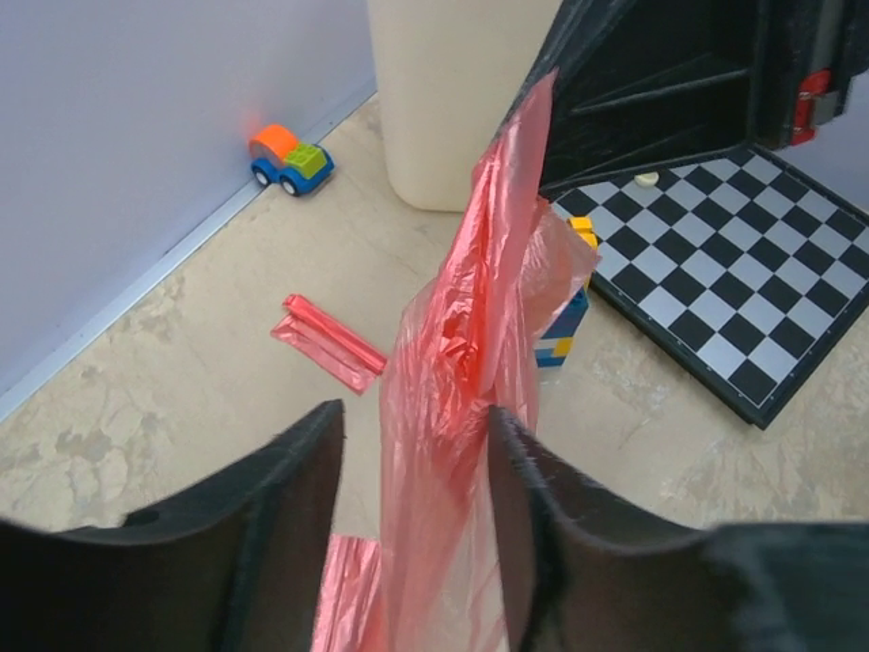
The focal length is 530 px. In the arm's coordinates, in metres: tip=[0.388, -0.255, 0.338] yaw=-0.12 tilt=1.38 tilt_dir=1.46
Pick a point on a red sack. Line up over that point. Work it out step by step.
Red sack: pixel (518, 264)
Going straight down, the gripper lands at: (413, 417)
Offset right in the image: about 0.029 m
Offset up in the image: about 0.039 m
Image right, in the arm's axes = (cos(yaw), sin(yaw)) = (cos(-0.12), sin(-0.12)) = (0.993, -0.120)
Image up, in the arm's axes = (-sin(yaw), cos(yaw)) = (0.120, 0.993)
Move = offset right * image right + offset up * image up = 0.029 * (0.993, -0.120) + 0.039 * (0.120, 0.993) = (0.033, 0.035) m
New position = tip + move = (0.388, -0.255) + (0.033, 0.035) = (0.421, -0.220) m
Length of the move = sqrt(0.033^2 + 0.035^2) = 0.048 m
Lined up to begin with (within 0.02 m)? 0.048 >= 0.02, so no
